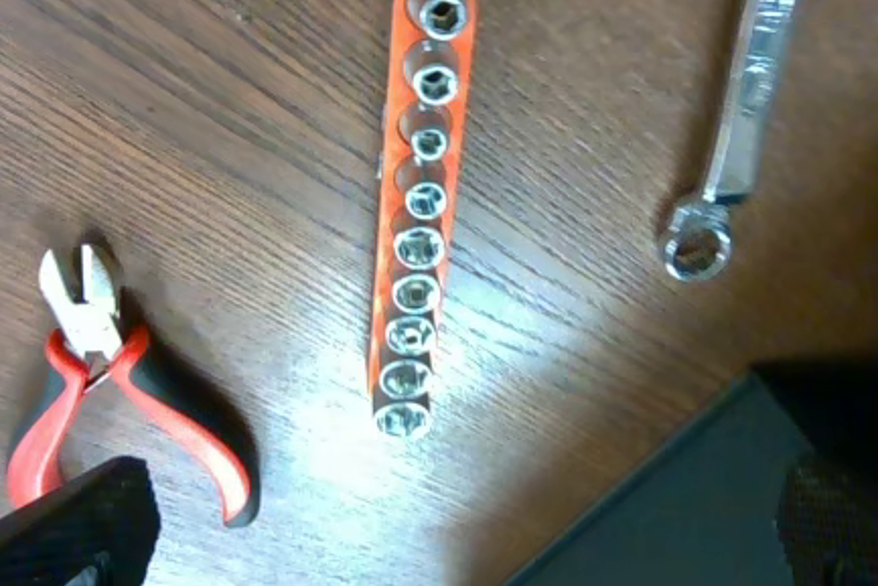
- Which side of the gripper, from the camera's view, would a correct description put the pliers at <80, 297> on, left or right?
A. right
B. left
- B
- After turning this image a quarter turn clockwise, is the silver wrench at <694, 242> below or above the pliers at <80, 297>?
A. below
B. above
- A
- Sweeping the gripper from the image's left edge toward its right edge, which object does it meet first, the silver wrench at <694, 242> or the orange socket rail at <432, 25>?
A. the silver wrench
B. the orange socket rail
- B
